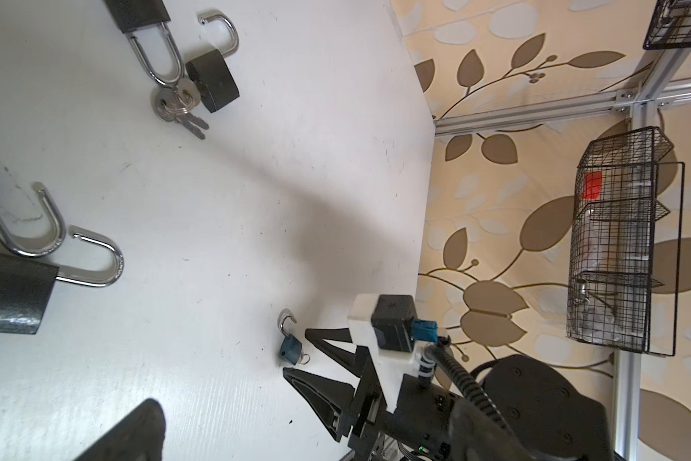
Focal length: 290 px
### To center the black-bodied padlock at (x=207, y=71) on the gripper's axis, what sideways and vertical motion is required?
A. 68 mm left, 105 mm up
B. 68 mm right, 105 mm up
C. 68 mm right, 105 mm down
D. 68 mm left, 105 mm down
A. 68 mm left, 105 mm up

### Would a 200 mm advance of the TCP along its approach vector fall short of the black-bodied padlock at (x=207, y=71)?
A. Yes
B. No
B. No

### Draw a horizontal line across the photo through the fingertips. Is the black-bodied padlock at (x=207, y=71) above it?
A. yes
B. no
A. yes

